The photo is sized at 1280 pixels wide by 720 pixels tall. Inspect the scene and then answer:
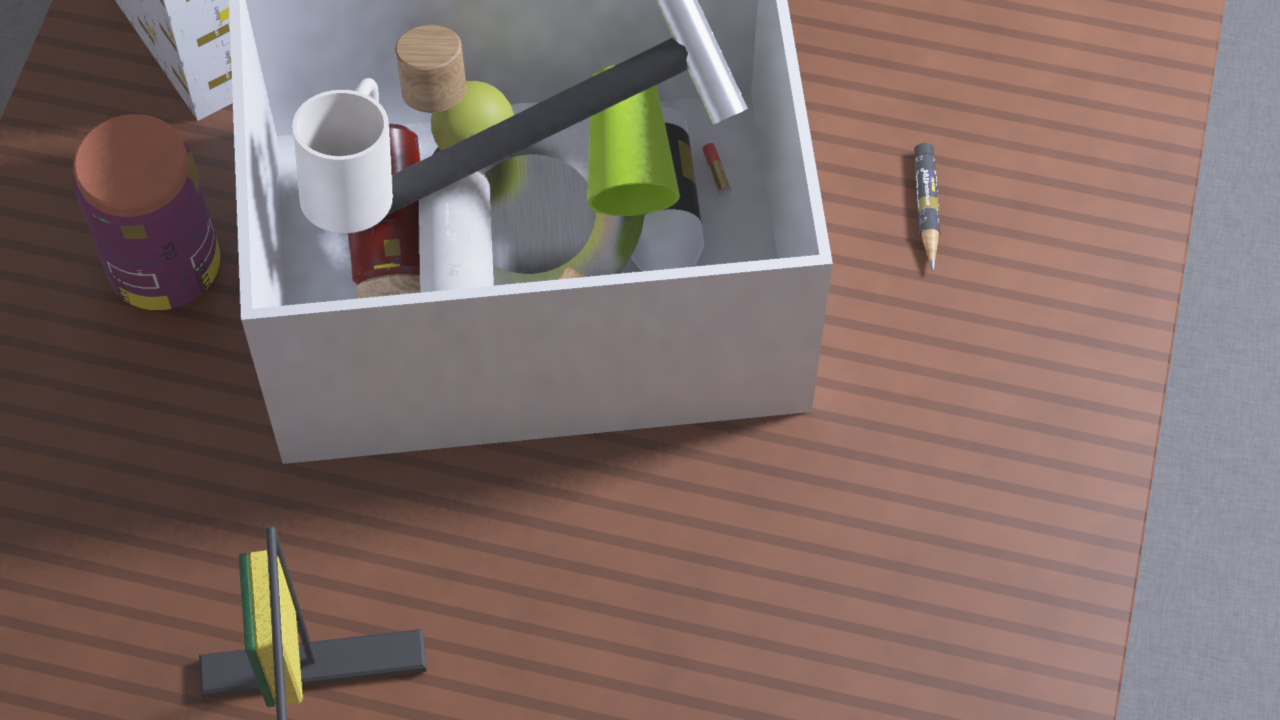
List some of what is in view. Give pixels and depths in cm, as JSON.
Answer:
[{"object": "hammer", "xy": [585, 102], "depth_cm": 173.2}, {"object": "mug", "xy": [343, 180], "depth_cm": 171.4}]

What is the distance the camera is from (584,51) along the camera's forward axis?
1.914 meters

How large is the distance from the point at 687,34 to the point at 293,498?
1.492 ft

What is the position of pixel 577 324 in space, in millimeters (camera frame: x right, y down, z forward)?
(-43, -25, 1696)

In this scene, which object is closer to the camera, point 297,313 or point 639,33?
point 297,313

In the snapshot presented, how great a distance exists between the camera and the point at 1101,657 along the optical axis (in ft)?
5.775

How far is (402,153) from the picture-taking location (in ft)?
6.020

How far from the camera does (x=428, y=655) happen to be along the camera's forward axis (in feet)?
5.774

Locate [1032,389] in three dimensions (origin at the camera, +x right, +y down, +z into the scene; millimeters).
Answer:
(299, 22, 1864)

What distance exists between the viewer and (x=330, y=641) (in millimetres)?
1752

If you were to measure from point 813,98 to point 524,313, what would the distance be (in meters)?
0.426

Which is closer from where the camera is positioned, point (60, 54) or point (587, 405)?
point (587, 405)

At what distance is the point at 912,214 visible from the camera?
1.938 meters

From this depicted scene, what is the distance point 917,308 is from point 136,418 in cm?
60.4

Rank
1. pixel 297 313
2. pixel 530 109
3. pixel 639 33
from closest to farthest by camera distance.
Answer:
pixel 297 313 < pixel 530 109 < pixel 639 33

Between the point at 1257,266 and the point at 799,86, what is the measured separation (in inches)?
51.83

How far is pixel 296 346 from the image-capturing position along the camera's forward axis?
1.679 m

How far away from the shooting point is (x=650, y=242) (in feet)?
6.107
